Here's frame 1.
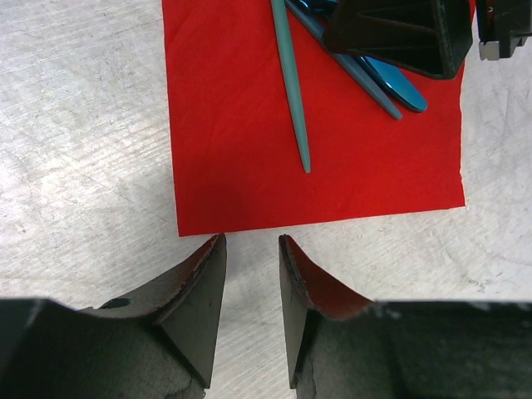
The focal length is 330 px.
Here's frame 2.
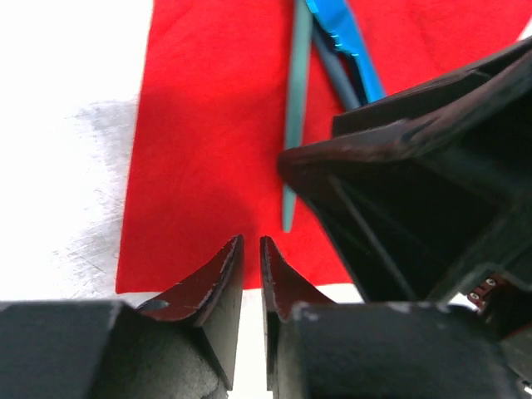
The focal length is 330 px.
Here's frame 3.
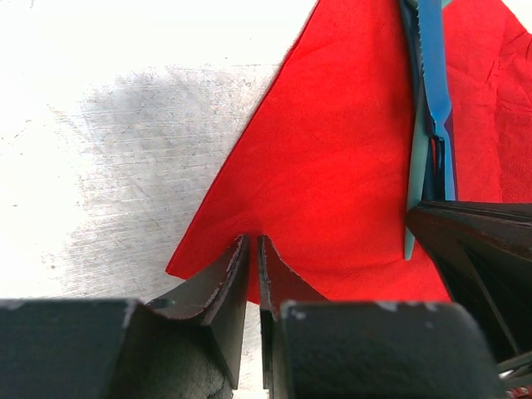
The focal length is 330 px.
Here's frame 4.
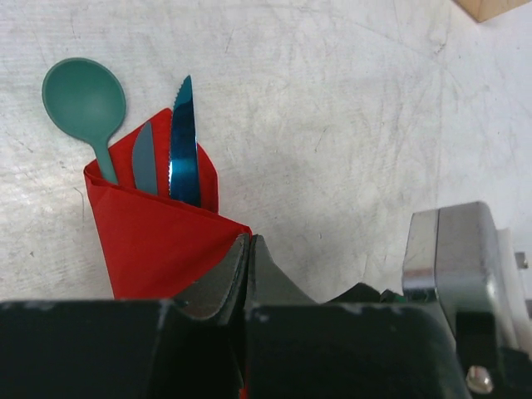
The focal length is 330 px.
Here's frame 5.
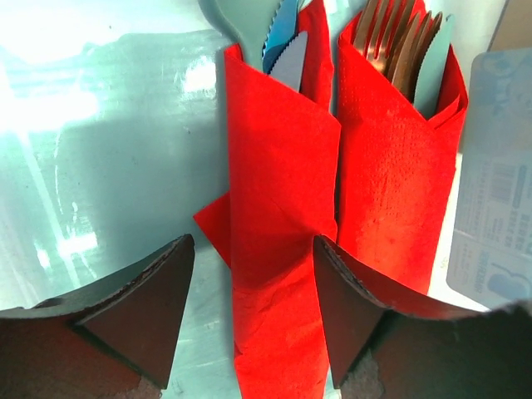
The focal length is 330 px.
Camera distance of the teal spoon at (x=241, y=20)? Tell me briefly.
119 mm or so.
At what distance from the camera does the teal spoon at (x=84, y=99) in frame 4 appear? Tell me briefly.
188 mm from the camera.
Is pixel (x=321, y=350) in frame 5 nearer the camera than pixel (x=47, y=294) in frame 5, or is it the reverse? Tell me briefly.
Pixel (x=47, y=294) in frame 5.
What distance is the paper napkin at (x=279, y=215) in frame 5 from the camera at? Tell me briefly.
135 mm or so.
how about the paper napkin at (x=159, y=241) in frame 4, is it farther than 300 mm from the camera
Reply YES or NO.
NO
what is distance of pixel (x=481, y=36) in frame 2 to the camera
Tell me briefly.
Roughly 213 mm from the viewpoint.
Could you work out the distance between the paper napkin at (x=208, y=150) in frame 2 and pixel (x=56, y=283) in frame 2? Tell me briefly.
Best guess: 83 mm.
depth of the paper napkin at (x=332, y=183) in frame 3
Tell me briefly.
I'd estimate 163 mm.
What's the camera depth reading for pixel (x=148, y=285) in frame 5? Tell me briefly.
The camera is 94 mm from pixel (x=148, y=285) in frame 5.
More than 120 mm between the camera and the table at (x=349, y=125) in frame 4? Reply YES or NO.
YES
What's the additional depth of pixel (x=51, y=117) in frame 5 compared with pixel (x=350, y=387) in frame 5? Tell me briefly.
Just about 30 mm.
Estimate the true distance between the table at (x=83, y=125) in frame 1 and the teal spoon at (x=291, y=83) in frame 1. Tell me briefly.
It's about 115 mm.
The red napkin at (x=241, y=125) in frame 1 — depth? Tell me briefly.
It's about 190 mm away.
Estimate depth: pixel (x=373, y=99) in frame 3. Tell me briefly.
That's 159 mm.
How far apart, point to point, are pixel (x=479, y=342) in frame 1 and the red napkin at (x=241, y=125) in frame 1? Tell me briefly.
My estimate is 173 mm.
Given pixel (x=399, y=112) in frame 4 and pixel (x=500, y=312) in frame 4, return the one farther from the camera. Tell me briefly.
The farther one is pixel (x=399, y=112) in frame 4.
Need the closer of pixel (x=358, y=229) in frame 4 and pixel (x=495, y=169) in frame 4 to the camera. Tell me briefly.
Pixel (x=358, y=229) in frame 4 is the nearer one.
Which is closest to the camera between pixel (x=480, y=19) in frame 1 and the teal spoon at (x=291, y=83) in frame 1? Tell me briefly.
That would be pixel (x=480, y=19) in frame 1.
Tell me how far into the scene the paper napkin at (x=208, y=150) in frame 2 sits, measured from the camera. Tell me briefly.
146 mm or so.
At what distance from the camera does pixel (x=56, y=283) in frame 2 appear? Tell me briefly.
130 mm, roughly.
